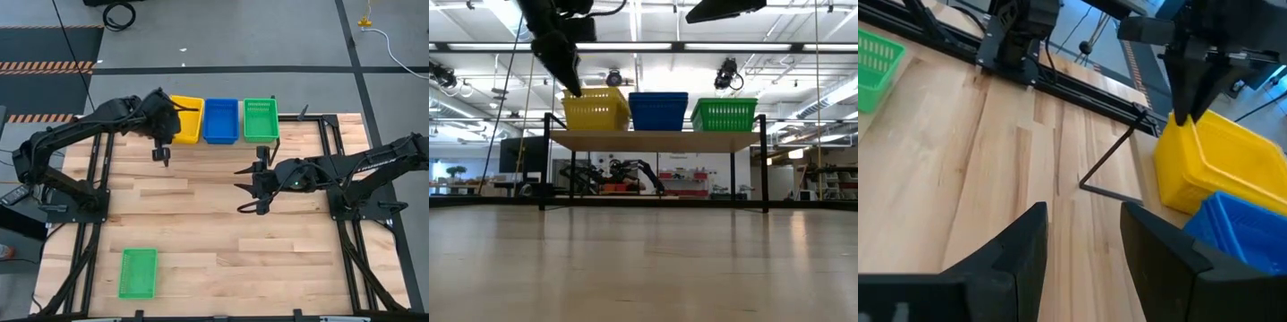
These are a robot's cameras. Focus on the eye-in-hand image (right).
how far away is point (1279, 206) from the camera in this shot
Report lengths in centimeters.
31.0 cm

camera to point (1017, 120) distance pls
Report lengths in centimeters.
52.7 cm

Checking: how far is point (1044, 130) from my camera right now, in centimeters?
54.4 cm

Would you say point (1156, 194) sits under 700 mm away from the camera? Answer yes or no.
yes

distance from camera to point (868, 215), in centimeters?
31.2 cm

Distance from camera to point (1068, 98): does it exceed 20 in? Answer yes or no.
yes

